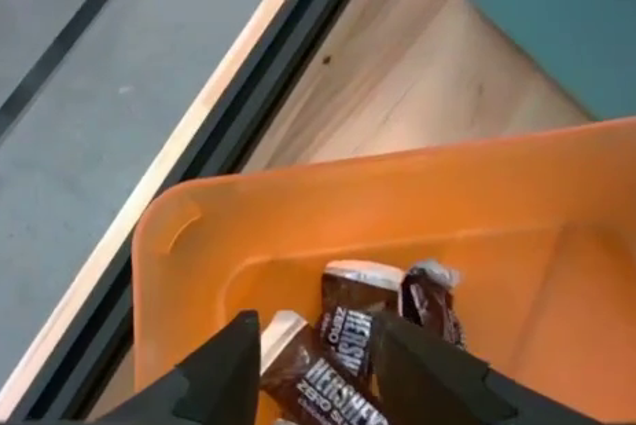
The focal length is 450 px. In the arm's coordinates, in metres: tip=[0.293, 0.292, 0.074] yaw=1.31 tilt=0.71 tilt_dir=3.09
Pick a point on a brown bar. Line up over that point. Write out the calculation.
Brown bar: pixel (335, 403)
Where the gripper would land: (332, 354)
Gap right in the picture ≈ 0.001 m
Gap up in the picture ≈ -0.016 m
Picture right, in the arm's axes = (cos(yaw), sin(yaw)) = (cos(1.31), sin(1.31)) = (0.258, 0.966)
Picture up, in the arm's axes = (-sin(yaw), cos(yaw)) = (-0.966, 0.258)
Move = gap right · picture right + gap up · picture up = 0.001 · (0.258, 0.966) + (-0.016) · (-0.966, 0.258) = (0.016, -0.003) m
Goal = tip + move = (0.293, 0.292) + (0.016, -0.003) = (0.309, 0.289) m
Distance to move = √(0.016² + (-0.003)²) = 0.016 m
Already lined up (within 0.02 m)? 0.016 < 0.02, so yes
